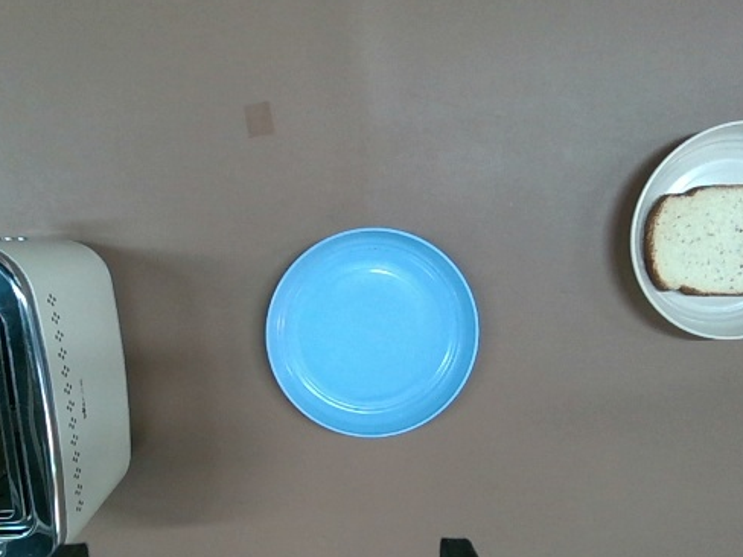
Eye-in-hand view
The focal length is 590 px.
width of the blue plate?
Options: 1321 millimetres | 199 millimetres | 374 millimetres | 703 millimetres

199 millimetres

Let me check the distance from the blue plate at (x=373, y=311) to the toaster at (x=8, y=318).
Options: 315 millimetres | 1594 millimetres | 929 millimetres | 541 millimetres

315 millimetres

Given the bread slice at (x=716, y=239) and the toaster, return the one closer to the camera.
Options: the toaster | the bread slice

the toaster

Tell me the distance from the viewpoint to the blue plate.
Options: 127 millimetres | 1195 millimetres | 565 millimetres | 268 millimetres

565 millimetres

